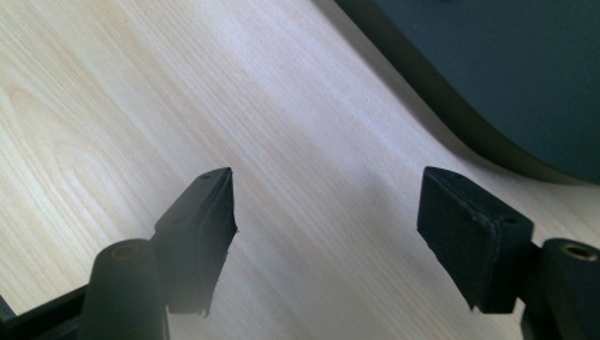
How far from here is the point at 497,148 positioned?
0.388 feet

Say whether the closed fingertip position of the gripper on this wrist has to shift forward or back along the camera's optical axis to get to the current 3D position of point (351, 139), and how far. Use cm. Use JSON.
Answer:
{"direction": "forward", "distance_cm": 2.8}

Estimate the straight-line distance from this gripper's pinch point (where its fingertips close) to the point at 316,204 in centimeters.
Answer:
3.1

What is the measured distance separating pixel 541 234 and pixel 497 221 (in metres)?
0.094

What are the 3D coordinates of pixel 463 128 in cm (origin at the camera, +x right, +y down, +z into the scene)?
(6.8, -1.7, 12.6)

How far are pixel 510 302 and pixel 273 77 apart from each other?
0.121 m

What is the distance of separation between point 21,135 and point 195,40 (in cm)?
10.2

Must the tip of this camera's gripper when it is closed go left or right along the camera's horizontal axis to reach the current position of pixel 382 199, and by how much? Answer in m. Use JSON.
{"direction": "right", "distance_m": 0.029}

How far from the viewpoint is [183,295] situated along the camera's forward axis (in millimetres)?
70

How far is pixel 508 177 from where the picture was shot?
135mm

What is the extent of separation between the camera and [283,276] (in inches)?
5.65

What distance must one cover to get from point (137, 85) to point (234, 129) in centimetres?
5.3

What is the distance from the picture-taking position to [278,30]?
0.144 m

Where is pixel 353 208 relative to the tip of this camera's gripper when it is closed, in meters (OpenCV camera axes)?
(0.016, 0.011, 0.028)

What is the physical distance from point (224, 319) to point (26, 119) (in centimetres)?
14.1

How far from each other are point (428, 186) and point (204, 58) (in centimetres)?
11.6

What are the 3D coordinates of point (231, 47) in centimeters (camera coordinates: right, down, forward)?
(-3.2, -5.8, 14.6)

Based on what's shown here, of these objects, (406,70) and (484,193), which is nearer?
(484,193)

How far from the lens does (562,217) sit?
13.3cm

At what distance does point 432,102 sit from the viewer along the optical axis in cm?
13.2

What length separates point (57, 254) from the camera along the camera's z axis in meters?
0.153

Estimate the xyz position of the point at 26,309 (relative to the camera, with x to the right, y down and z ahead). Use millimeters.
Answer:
(-138, 71, 155)

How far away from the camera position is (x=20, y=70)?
0.155 metres

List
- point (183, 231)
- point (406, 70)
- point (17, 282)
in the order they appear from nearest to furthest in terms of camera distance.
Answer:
point (183, 231) → point (406, 70) → point (17, 282)

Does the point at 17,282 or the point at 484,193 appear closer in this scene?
the point at 484,193

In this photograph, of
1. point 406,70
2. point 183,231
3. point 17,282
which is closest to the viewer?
point 183,231
